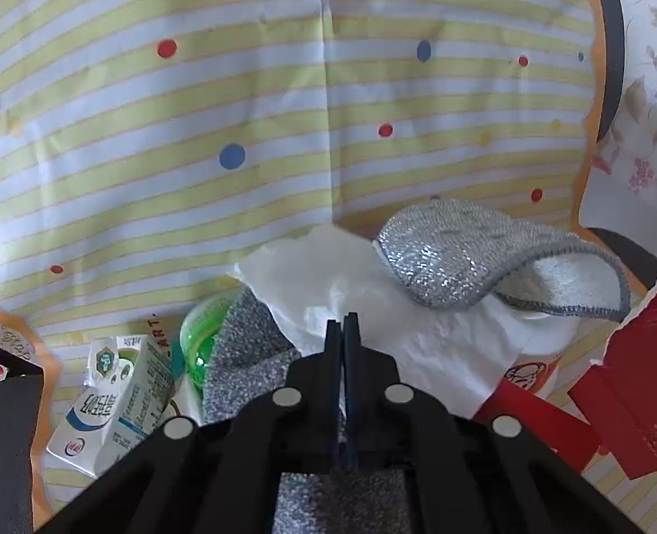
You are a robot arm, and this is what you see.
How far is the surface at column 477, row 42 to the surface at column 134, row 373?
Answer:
Approximately 324mm
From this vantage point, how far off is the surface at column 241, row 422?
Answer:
Approximately 71mm
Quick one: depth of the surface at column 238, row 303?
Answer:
Approximately 177mm
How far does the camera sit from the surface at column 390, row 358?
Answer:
Approximately 99mm
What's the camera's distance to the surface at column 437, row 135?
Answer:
Approximately 222mm
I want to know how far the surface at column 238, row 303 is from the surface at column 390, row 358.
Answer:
Approximately 102mm
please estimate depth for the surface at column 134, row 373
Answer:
Approximately 189mm
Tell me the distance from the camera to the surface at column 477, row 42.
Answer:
Approximately 188mm
